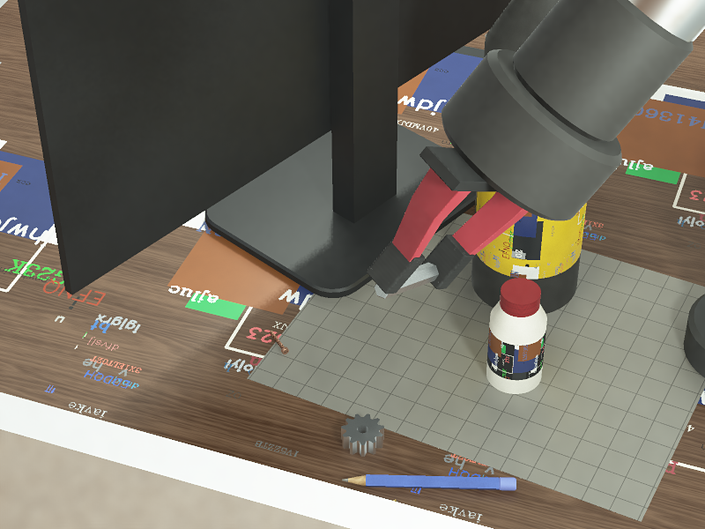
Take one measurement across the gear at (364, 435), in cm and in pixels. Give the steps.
True size ≈ 3.1 cm
Edges: (341, 435), (383, 435)
Apparent size = 383 − 341 = 42 px
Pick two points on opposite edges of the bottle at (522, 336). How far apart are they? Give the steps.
True size ≈ 4.2 cm
Edges: (489, 333), (544, 338)
Apparent size = √((544 − 489)² + (338 − 333)²) = 55 px
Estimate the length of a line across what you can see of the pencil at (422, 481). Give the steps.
True size ≈ 12.5 cm
Edges: (342, 479), (515, 484)
Apparent size = √((515 − 342)² + (484 − 479)²) = 173 px
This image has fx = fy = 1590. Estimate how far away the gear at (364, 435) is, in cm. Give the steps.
Depth = focal length × true size / apparent size = 1590 × 3.1 / 42 = 117.4 cm
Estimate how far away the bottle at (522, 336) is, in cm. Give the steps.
Depth = focal length × true size / apparent size = 1590 × 4.2 / 55 = 121.4 cm
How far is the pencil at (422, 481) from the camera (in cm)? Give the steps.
Depth = focal length × true size / apparent size = 1590 × 12.5 / 173 = 114.9 cm
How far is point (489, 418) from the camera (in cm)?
120.9
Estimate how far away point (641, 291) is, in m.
1.32
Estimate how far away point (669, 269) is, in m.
1.34
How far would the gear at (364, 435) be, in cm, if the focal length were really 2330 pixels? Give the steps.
Depth = focal length × true size / apparent size = 2330 × 3.1 / 42 = 172.0 cm
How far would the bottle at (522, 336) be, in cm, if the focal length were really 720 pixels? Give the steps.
Depth = focal length × true size / apparent size = 720 × 4.2 / 55 = 55.0 cm
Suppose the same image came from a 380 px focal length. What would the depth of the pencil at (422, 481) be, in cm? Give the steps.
Depth = focal length × true size / apparent size = 380 × 12.5 / 173 = 27.5 cm
